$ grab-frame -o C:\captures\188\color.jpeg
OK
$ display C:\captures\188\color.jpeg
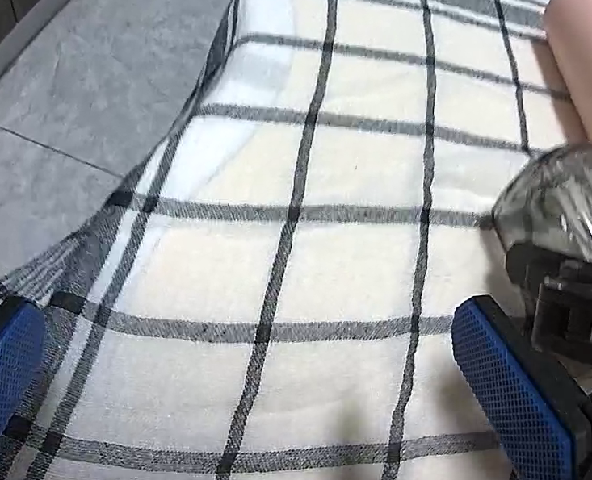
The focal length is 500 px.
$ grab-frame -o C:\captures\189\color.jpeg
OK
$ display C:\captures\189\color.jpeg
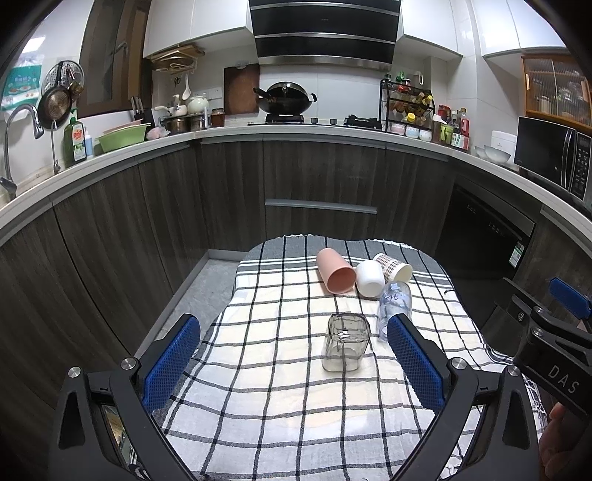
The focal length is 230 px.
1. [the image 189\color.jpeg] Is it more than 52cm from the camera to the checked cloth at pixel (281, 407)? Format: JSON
{"result": false}
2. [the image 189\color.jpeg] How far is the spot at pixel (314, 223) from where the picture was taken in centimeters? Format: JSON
{"result_cm": 122.9}
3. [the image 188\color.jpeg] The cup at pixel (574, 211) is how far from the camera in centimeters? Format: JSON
{"result_cm": 16.8}
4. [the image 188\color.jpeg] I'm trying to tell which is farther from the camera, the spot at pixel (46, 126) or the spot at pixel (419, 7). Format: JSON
{"result": "spot at pixel (46, 126)"}
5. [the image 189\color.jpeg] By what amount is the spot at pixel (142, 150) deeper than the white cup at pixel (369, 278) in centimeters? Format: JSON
{"result_cm": 17.7}
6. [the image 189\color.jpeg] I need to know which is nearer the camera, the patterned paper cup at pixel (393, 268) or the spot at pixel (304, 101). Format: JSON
{"result": "patterned paper cup at pixel (393, 268)"}
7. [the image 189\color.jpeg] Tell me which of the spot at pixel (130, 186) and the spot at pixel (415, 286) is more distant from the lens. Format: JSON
{"result": "spot at pixel (130, 186)"}
